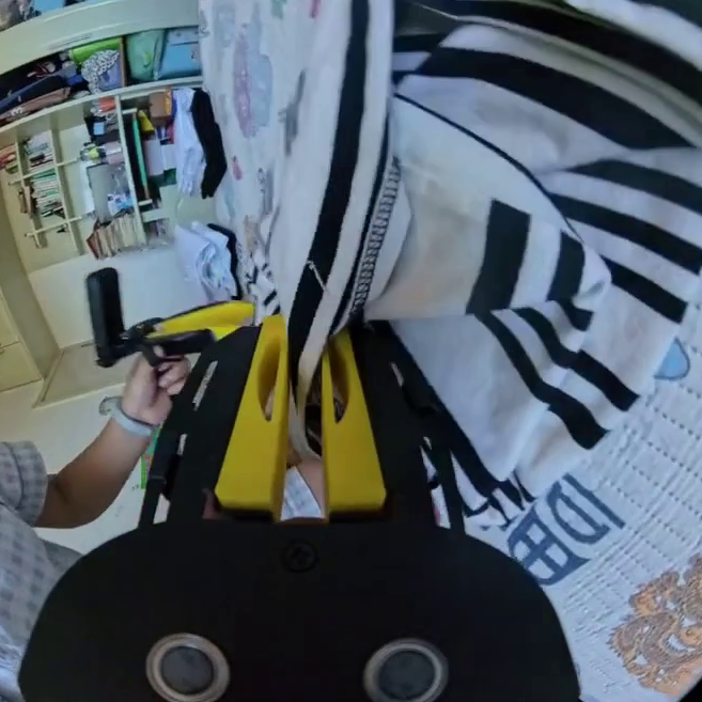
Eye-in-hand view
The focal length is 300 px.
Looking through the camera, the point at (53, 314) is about 2029 mm away.
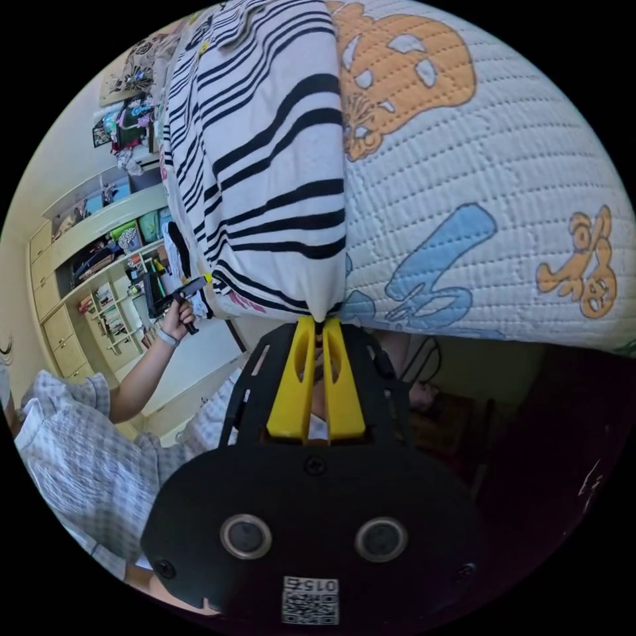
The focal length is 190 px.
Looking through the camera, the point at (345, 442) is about 58 mm away.
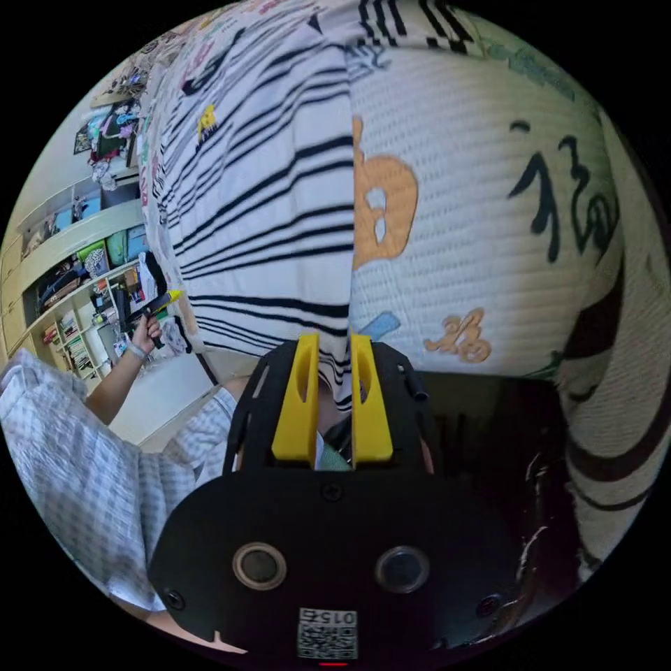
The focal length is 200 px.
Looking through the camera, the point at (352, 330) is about 195 mm away.
